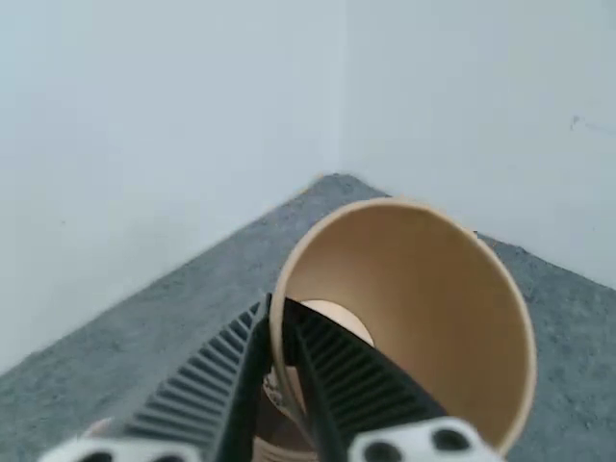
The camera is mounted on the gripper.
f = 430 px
From the camera, how far is the spot at (x=429, y=45)? 0.538 m.
Depth-wise, the spot at (x=274, y=35) or the spot at (x=4, y=433): which comes first? The spot at (x=4, y=433).
In this picture, how far from the camera is the spot at (x=60, y=35)? 0.341 m.
Which is nearer to the camera, would you say: the spot at (x=337, y=43) or the spot at (x=141, y=183)? The spot at (x=141, y=183).
How far away does the spot at (x=220, y=148) sit from the point where this was shot? 0.517 m.
